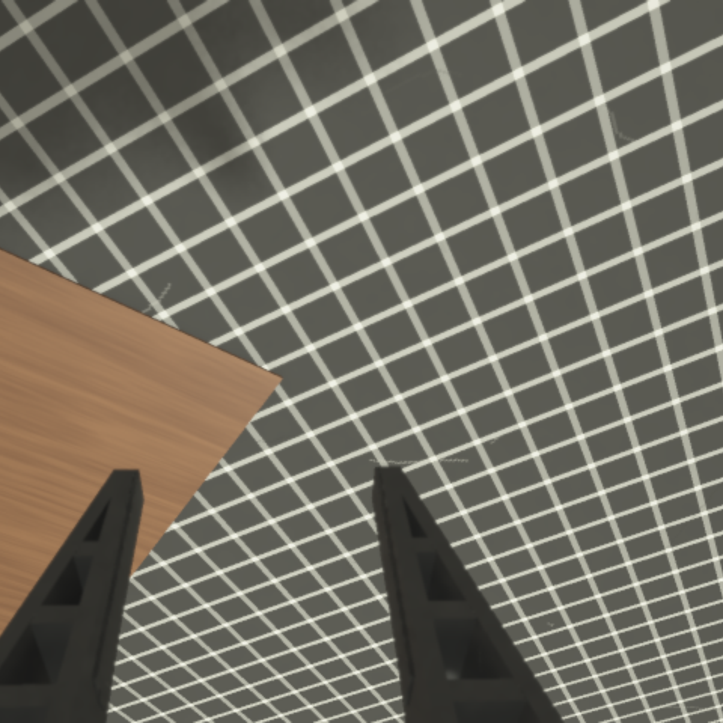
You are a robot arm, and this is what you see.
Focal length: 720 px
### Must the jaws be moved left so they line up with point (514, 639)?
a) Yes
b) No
b) No

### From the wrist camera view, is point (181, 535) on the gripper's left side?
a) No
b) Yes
b) Yes

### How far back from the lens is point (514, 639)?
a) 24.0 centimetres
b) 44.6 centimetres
a) 24.0 centimetres

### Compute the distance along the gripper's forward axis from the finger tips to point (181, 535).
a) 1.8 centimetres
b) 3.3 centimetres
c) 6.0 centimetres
c) 6.0 centimetres

